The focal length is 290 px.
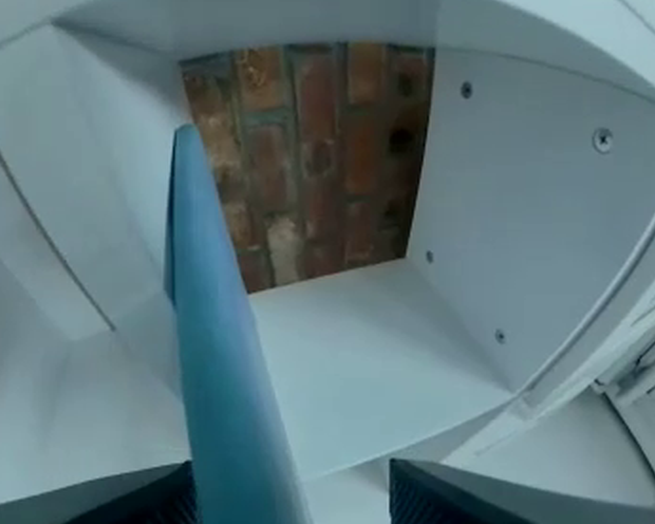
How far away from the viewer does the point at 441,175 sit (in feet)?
0.980

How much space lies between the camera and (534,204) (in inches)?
7.81

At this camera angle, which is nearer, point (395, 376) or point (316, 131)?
point (395, 376)

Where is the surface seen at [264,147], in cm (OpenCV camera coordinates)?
(-7.2, -13.8, 33.5)

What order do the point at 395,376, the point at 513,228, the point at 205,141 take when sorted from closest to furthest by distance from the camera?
the point at 513,228
the point at 395,376
the point at 205,141

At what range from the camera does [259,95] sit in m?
0.300

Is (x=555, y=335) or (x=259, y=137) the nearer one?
(x=555, y=335)

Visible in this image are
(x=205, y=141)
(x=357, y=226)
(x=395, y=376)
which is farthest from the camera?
(x=357, y=226)

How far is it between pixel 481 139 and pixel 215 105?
0.859 feet

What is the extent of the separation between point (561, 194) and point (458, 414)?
0.196 meters

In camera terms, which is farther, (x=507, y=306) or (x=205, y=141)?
(x=205, y=141)

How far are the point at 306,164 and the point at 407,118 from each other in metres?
0.146

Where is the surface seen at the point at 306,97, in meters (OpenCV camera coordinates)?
(-0.021, -0.189, 0.318)

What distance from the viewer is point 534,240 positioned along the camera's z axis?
0.203 m

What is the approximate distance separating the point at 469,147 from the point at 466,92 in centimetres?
4.9

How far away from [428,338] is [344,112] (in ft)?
0.914

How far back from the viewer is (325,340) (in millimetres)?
290

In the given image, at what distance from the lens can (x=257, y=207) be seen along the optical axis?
0.375 meters

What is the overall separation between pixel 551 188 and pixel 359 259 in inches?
12.90

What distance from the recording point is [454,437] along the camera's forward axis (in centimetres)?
36.1

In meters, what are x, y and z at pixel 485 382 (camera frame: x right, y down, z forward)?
(0.157, 0.111, 0.246)

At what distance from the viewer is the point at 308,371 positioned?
260mm

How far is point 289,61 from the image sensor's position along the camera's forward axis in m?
0.290
